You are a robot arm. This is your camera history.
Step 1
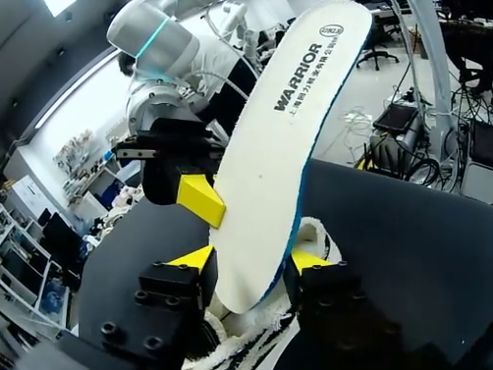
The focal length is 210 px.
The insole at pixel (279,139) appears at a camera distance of 10.8 cm.
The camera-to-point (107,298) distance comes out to 35.1 cm.
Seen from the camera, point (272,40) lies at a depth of 386.9 cm.
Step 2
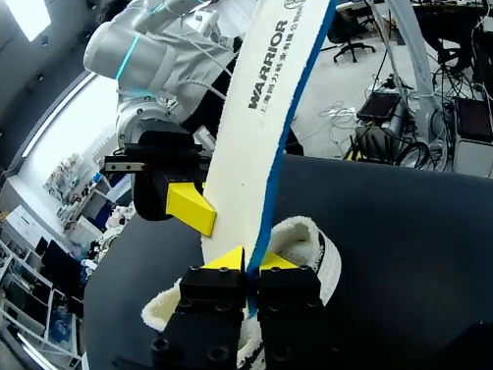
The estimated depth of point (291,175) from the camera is 30.8 cm.
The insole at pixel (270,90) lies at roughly 9.4 cm from the camera.
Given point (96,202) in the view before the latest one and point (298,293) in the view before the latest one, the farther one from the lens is point (96,202) in the view before the latest one.
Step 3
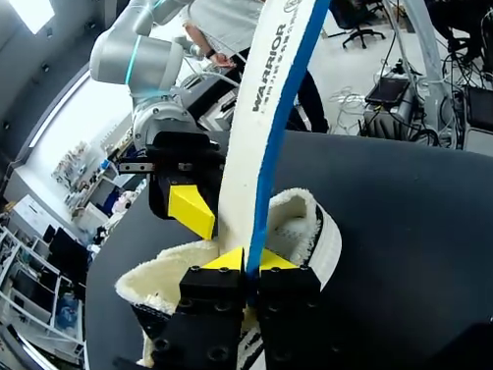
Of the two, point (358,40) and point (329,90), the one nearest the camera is point (329,90).
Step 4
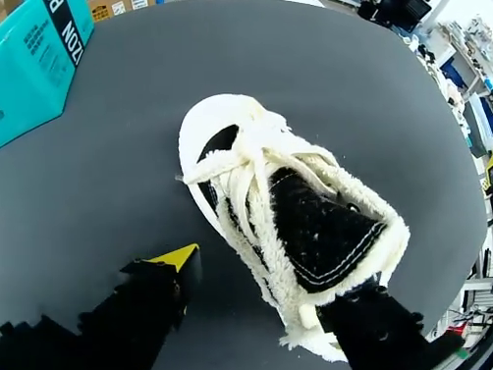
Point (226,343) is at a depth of 14.4 cm.
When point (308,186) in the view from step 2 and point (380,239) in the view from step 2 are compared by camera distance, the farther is point (308,186) in the view from step 2.
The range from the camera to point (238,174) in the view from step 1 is 13.2 cm.
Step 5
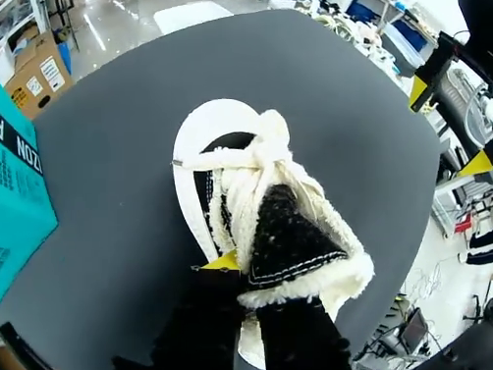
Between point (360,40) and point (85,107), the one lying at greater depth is point (360,40).
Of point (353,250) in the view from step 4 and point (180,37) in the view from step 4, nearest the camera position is point (353,250) in the view from step 4.
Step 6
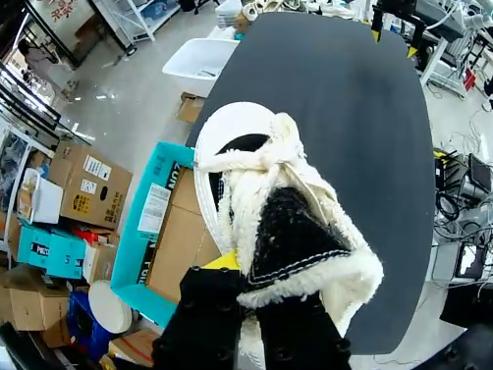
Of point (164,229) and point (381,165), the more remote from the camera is point (164,229).
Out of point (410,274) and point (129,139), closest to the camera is point (410,274).
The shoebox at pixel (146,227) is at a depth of 42.3 cm.
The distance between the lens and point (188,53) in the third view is 117.3 cm.
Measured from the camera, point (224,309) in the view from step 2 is 6.8 cm away.
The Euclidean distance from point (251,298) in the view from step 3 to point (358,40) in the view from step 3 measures 357.2 cm.
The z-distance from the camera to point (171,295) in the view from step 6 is 43.2 cm.
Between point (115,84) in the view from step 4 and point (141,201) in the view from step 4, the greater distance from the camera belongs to point (115,84) in the view from step 4.
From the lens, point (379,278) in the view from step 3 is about 12.6 cm away.
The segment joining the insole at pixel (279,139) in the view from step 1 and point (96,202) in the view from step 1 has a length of 389.9 cm.
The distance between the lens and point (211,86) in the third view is 119.1 cm.
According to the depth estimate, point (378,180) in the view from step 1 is 23.2 cm from the camera.
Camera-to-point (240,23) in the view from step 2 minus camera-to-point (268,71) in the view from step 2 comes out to 391.9 cm.
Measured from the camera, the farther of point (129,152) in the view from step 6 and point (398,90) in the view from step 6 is point (129,152) in the view from step 6.
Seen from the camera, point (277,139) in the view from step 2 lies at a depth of 9.0 cm.
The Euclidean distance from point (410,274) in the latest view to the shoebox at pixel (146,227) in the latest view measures 62.3 cm.
